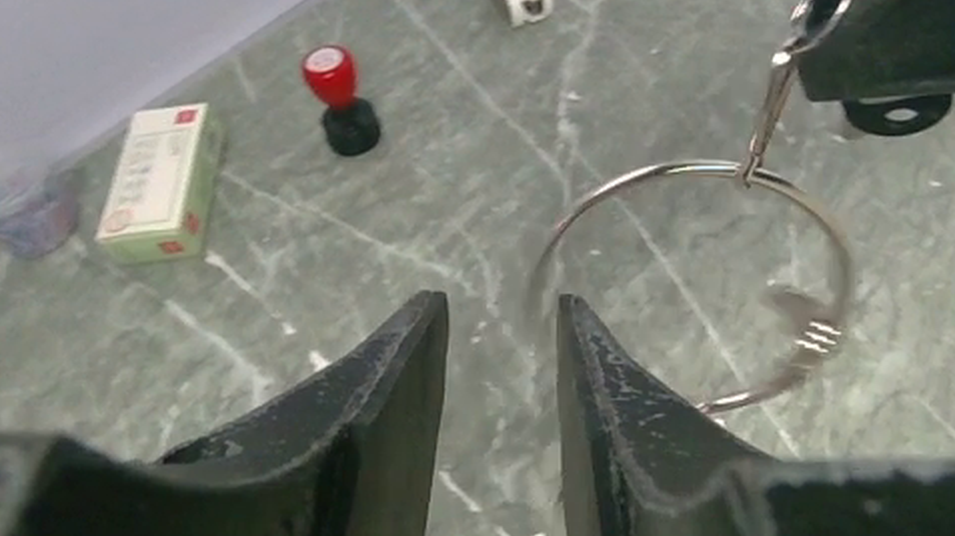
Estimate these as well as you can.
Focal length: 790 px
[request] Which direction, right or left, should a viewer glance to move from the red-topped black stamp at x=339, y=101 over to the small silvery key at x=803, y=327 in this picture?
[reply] Right
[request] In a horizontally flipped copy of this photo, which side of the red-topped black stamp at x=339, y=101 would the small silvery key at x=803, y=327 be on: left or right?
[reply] Left
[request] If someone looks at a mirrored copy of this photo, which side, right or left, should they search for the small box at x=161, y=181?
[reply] Right
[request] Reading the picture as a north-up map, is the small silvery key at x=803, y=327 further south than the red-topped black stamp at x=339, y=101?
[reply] Yes
